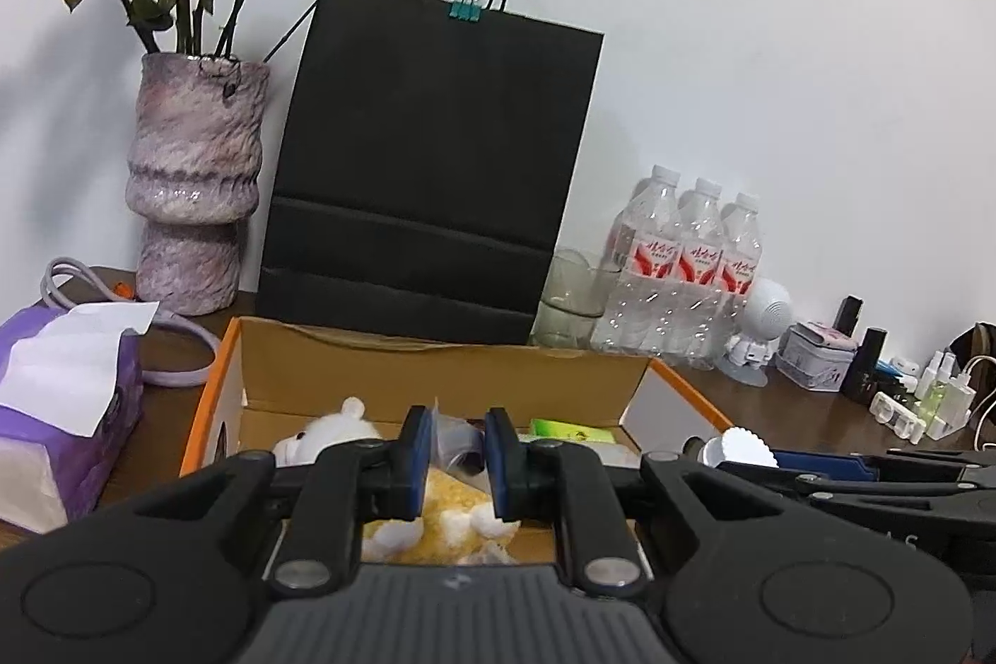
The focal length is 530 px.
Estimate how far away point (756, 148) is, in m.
0.586
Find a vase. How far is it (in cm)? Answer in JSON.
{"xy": [197, 145], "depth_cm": 39.7}
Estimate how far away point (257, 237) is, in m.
0.530
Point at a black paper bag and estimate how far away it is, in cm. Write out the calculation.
Position in the image: (432, 138)
Edges: (282, 142), (564, 204)
Apparent size = sqrt((564 - 282)^2 + (204 - 142)^2) = 289 px
True size ≈ 25.0 cm
Depth = focal length * true size / apparent size = 530 * 25.0 / 289 = 45.8 cm
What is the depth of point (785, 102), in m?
0.568
